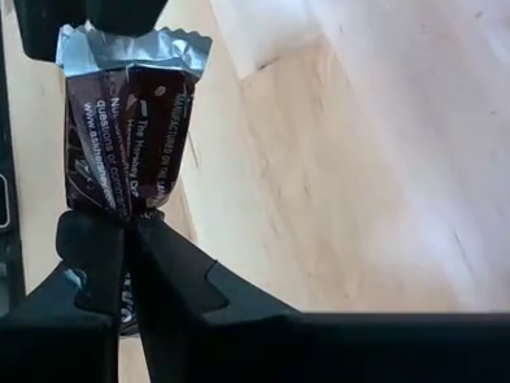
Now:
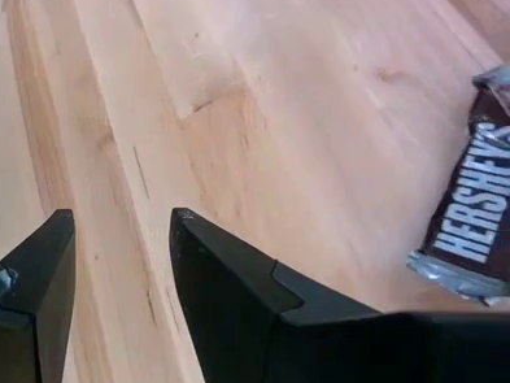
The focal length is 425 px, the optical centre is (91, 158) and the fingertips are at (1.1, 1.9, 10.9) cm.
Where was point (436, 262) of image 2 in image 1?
out of view
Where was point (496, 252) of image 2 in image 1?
out of view
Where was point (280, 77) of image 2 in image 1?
[371, 27]
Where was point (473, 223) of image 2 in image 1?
out of view
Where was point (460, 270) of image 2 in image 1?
out of view
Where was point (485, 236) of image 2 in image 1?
out of view
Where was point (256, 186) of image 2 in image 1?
[331, 158]
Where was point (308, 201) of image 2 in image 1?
[398, 178]
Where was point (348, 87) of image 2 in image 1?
[465, 38]
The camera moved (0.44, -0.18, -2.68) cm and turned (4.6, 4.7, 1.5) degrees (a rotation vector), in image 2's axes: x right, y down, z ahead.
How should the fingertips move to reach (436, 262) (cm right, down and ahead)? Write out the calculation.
In image 1: out of view, so can't triangulate
Depth by eye ~ 15.3 cm
Right of the camera ~ 12.6 cm
Down from the camera ~ 3.8 cm
From the fingertips = (right, down, depth) - fingertips = (12.6, 3.8, 15.3) - (1.1, 1.9, 10.9) = (11.5, 1.9, 4.4) cm
If I closed now, would that point be between the fingertips? no
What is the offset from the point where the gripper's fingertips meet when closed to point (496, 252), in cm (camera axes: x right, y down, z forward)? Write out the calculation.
In image 1: out of view, so can't triangulate
Depth by eye ~ 14.4 cm
Right of the camera ~ 13.9 cm
Down from the camera ~ 3.2 cm
From the fingertips = (right, down, depth) - fingertips = (13.9, 3.2, 14.4) - (1.1, 1.9, 10.9) = (12.8, 1.3, 3.5) cm
If I closed now, would that point be between the fingertips? no
